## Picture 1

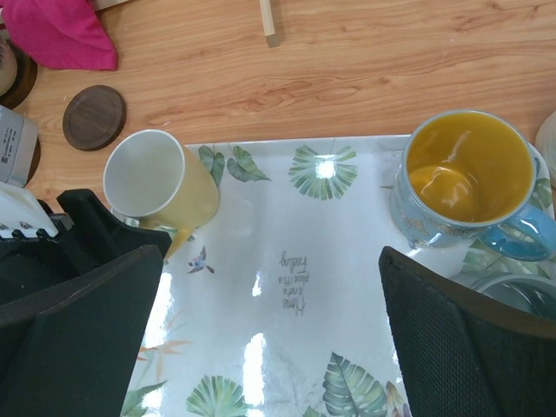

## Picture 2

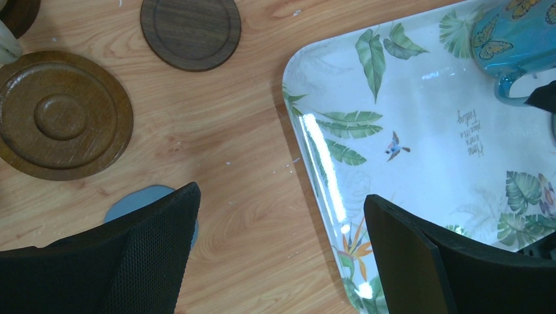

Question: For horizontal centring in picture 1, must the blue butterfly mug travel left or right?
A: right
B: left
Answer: B

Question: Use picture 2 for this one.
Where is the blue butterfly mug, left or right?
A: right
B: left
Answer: A

